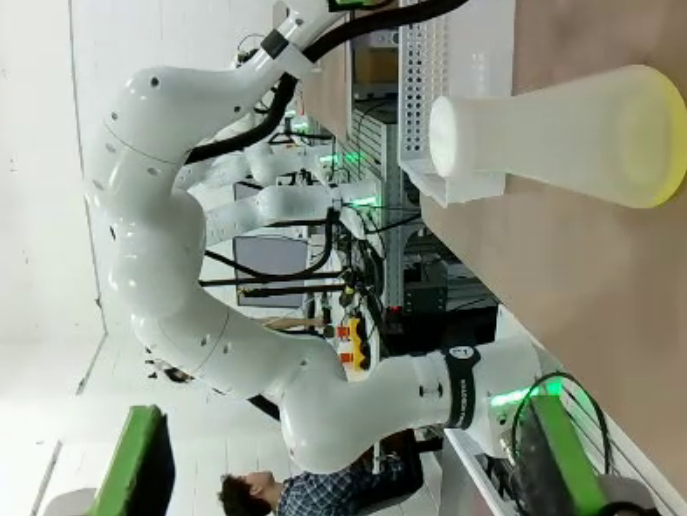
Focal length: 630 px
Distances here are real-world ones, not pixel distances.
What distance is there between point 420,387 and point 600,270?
The actual distance between point 420,387 and point 600,270 is close to 16.7 in.

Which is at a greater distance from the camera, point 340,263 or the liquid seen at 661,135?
Comparing the liquid seen at 661,135 and point 340,263, the more distant object is point 340,263.

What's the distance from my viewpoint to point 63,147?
From the viewpoint of this photo, point 63,147 is 175.0 in away.

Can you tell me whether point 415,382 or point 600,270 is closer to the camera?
Comparing point 415,382 and point 600,270, the smaller distance from the camera belongs to point 600,270.

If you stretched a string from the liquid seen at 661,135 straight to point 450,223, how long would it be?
From the liquid seen at 661,135 to point 450,223 it is 19.7 in.

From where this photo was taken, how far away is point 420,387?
In this image, the depth of point 420,387 is roughly 34.9 in.

